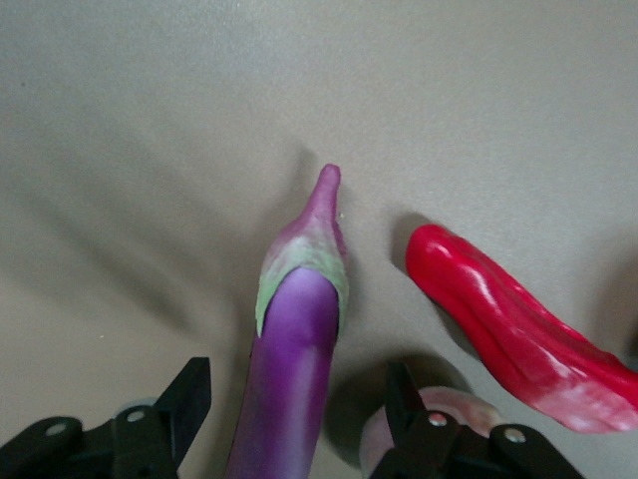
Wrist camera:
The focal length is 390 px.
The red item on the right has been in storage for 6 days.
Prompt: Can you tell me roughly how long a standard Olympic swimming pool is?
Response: A standard Olympic swimming pool is 50 metres long.

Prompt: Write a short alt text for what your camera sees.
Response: Dark gripper fingers reach over a pale surface where colourful vegetable-like items lie.

Prompt: Figure out whether the surface at column 93, row 270 or the surface at column 439, row 418 is nearer the camera.
Response: surface at column 439, row 418

Prompt: 300 mm — is the long slender glossy purple eggplant at column 288, row 370 closer than that to the camera? (Y/N)
Response: Y.

Prompt: How far away does the surface at column 21, row 149 sit from the point where this was shot, in mm?
Response: 167

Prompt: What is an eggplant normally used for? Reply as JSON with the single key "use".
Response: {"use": "cooking and eating"}

Prompt: I wonder if the surface at column 147, row 379 is further away from the camera than the surface at column 403, row 127. (Y/N)
Response: Y.

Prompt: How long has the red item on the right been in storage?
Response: It has been in storage for 6 days.

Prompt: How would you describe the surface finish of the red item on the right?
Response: Shiny and smooth, with lengthwise creases

